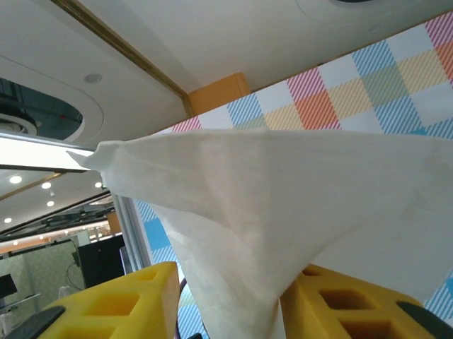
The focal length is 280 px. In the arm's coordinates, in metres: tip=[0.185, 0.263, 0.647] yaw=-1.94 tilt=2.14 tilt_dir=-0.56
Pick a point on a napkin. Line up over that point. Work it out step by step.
Napkin: pixel (269, 205)
Going straight down, the gripper lands at: (228, 277)
Error right in the picture ~ 0.019 m
Error up in the picture ~ -0.015 m (as if seen from straight overhead; perspective puts the point's pixel above the landing spot)
Picture right, in the arm's axes = (cos(yaw), sin(yaw)) = (cos(-1.94), sin(-1.94)) = (-0.361, -0.933)
Picture up, in the arm's axes = (-sin(yaw), cos(yaw)) = (0.933, -0.361)
Move = error right * picture right + error up * picture up = 0.019 * (-0.361, -0.933) + (-0.015) * (0.933, -0.361) = (-0.021, -0.012) m
New position = tip + move = (0.185, 0.263) + (-0.021, -0.012) = (0.164, 0.251) m
Length of the move = sqrt((-0.021)**2 + (-0.012)**2) = 0.024 m
Lined up before moving (within 0.02 m)? 0.024 >= 0.02, so no
